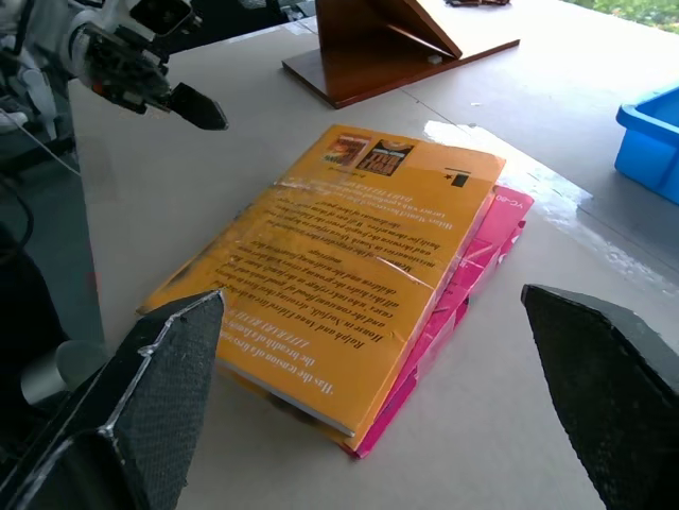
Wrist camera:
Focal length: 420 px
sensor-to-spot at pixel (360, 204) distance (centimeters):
29.8
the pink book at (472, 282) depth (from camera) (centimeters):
26.5
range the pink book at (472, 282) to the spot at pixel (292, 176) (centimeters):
16.1
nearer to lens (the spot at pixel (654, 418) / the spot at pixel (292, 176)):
spot at pixel (654, 418)
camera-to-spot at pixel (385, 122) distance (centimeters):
47.2
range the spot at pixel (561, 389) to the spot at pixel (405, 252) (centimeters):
17.7
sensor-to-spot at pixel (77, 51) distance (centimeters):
32.7
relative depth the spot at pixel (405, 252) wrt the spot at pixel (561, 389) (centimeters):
17.5
